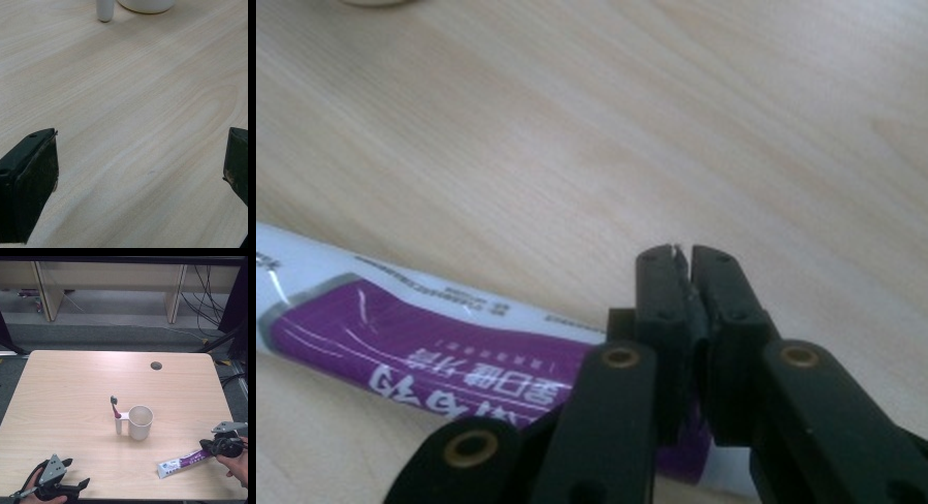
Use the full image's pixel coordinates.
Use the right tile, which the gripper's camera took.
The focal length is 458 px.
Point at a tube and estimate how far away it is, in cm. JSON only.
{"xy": [408, 347], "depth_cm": 12.4}
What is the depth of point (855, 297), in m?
0.142
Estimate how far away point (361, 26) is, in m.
0.188
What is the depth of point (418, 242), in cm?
15.5
